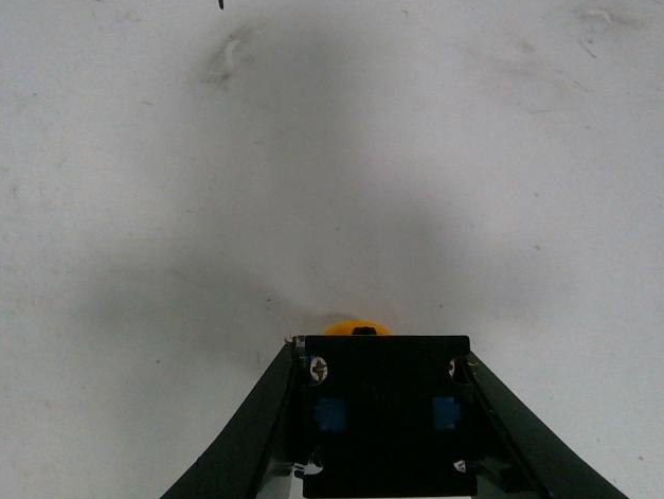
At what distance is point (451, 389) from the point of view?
80mm

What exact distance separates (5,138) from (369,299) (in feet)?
0.502

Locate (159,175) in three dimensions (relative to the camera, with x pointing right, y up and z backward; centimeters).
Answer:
(-6.7, 2.9, -16.4)

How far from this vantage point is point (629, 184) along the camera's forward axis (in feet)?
0.589

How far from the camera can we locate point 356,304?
0.524ft

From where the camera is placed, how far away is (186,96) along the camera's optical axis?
0.172m

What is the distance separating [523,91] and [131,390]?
199 millimetres

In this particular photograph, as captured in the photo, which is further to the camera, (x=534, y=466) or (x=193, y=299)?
(x=193, y=299)

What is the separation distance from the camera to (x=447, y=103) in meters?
0.180

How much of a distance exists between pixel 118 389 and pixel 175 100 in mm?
113

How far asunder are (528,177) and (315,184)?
9.0cm

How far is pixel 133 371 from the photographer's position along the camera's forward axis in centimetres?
14.9

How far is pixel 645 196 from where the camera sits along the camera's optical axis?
0.179 m

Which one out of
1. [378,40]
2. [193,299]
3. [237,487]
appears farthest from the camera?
[378,40]

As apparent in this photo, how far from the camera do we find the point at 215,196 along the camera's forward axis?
0.164m

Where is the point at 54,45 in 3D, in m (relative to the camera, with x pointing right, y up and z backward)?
(-0.113, 0.083, -0.172)

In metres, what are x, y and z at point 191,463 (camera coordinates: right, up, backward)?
(-0.049, -0.074, -0.145)

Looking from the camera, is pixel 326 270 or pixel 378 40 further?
pixel 378 40

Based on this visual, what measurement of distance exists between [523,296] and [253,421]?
13.0 centimetres

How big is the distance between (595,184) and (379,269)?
101mm

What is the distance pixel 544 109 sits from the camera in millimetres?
183

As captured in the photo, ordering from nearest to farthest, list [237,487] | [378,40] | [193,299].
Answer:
[237,487]
[193,299]
[378,40]
